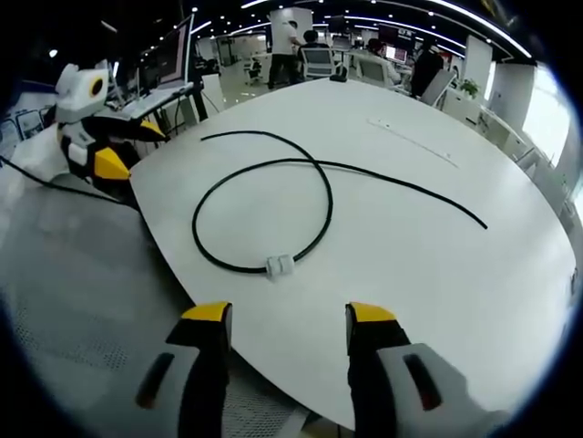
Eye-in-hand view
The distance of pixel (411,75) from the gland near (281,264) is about 120.1 in.
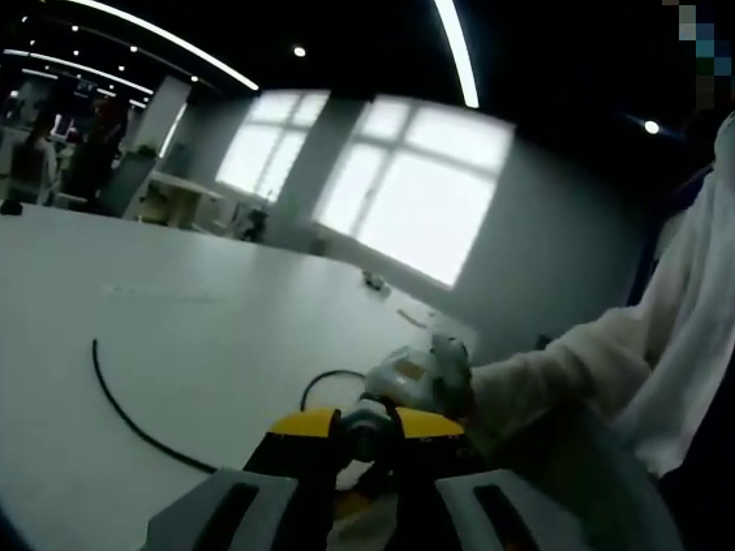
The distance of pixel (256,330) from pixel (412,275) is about 84.3 in.
